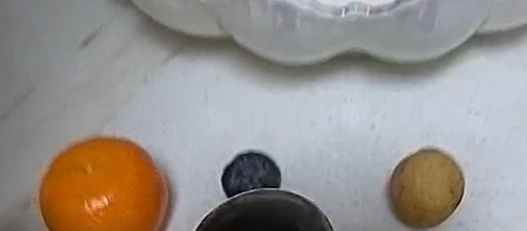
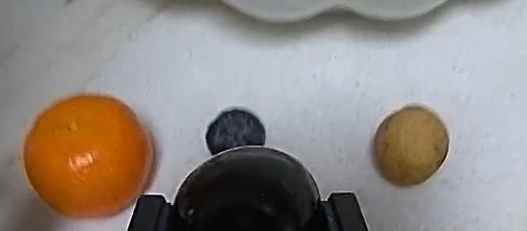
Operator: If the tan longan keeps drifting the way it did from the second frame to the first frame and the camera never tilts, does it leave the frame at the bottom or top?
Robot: bottom
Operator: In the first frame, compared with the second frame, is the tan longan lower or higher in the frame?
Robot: lower
